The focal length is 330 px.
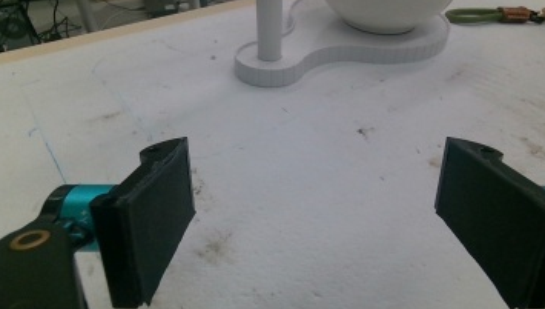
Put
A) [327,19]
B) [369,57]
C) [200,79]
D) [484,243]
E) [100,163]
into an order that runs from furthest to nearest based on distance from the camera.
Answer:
[327,19] > [369,57] > [200,79] > [100,163] > [484,243]

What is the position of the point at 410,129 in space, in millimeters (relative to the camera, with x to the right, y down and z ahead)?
(98, -17, 233)

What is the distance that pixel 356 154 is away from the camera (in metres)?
0.213

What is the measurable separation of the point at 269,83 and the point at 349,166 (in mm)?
105

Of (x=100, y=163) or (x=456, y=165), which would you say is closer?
(x=456, y=165)

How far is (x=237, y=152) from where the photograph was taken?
0.213 meters

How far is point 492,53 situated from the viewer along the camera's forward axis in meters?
0.327

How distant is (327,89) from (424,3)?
0.113m

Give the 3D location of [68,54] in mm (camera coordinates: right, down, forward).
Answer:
(-186, -91, 310)

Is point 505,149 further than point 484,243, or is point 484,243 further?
point 505,149

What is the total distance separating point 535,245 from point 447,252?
10.3 centimetres

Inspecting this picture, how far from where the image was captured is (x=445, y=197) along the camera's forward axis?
10.4cm

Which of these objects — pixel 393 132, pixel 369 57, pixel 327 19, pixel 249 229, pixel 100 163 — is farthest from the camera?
pixel 327 19

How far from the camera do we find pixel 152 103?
0.253 m

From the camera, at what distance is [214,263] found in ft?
0.514

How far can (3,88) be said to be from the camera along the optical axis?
10.49 inches

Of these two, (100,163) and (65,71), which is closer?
(100,163)

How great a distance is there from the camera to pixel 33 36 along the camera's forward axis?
1.339 meters

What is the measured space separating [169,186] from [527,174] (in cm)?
21.8

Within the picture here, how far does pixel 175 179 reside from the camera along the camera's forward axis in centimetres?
8.9

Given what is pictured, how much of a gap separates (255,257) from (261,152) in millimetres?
74

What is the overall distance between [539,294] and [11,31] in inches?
66.12

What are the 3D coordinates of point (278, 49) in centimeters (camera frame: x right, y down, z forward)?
(0.5, -8.6, 27.3)
